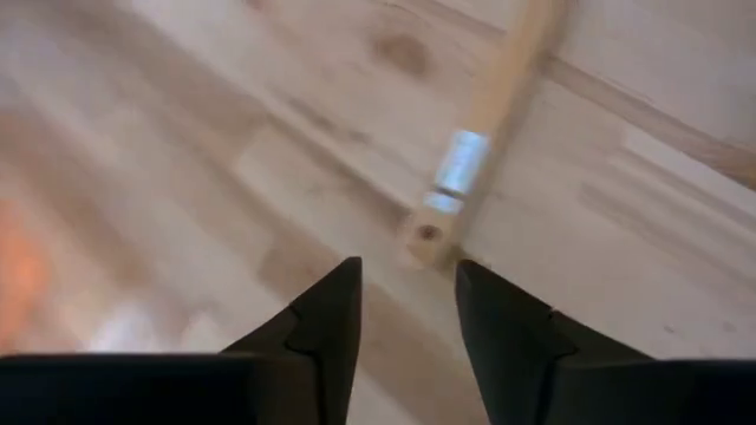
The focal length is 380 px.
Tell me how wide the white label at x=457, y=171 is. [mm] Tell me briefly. Close to 17 mm.
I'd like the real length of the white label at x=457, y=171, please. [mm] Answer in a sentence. I'd put the white label at x=457, y=171 at 30 mm.
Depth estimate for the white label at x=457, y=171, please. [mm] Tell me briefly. Depth: 193 mm.
